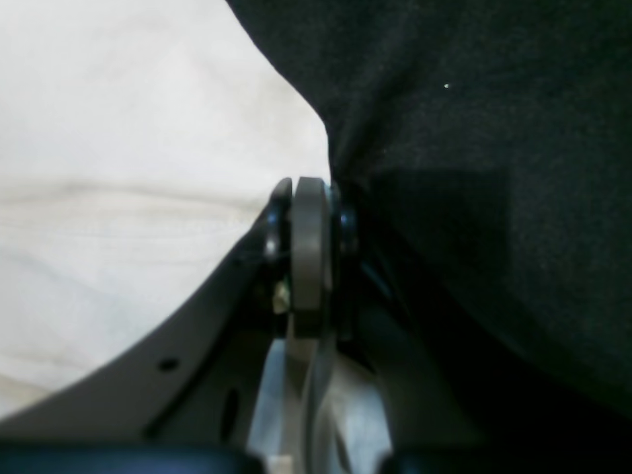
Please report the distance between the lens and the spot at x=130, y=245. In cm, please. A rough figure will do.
About 13 cm.
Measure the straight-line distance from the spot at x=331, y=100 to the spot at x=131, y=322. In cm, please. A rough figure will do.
About 11 cm.
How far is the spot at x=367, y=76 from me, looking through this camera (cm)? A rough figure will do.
About 11 cm.
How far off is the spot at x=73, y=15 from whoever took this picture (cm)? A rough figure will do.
About 13 cm.
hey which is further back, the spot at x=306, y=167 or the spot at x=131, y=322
The spot at x=131, y=322.
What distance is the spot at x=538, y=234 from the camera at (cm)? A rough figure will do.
About 12 cm.
